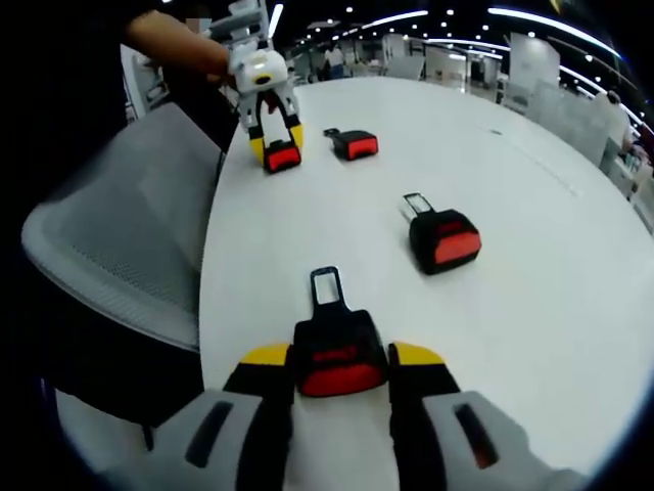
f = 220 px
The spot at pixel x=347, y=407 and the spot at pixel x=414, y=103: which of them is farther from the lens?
spot at pixel x=414, y=103
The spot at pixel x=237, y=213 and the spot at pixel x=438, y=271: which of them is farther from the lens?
spot at pixel x=237, y=213
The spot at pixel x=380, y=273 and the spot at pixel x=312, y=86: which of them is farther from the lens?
spot at pixel x=312, y=86
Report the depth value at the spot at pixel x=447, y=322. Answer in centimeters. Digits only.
12.8
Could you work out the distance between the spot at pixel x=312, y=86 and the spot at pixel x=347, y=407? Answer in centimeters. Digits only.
159.0
